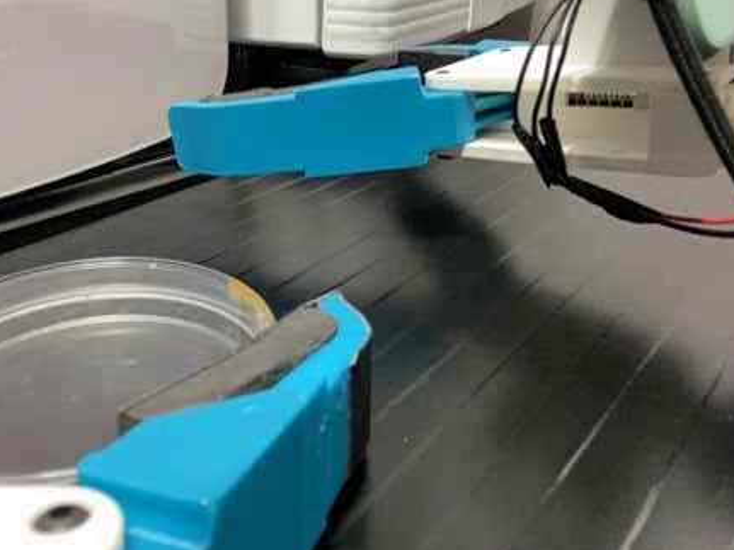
<question>I want to know how far the spot at (607, 498) is from the camera.
a: 30.1 cm b: 16.5 cm</question>
<answer>b</answer>
<question>Can you tell me which is farther away, the spot at (653, 166) or the spot at (528, 31)?
a: the spot at (528, 31) b: the spot at (653, 166)</question>
<answer>a</answer>
<question>Tell me how far into the scene the spot at (649, 436) sits, measured from the camera.
a: 18.5 cm b: 33.1 cm c: 10.3 cm d: 59.3 cm</question>
<answer>a</answer>
<question>Tell me if the spot at (174, 504) is beyond 20 cm from the camera.
a: Yes b: No</question>
<answer>b</answer>
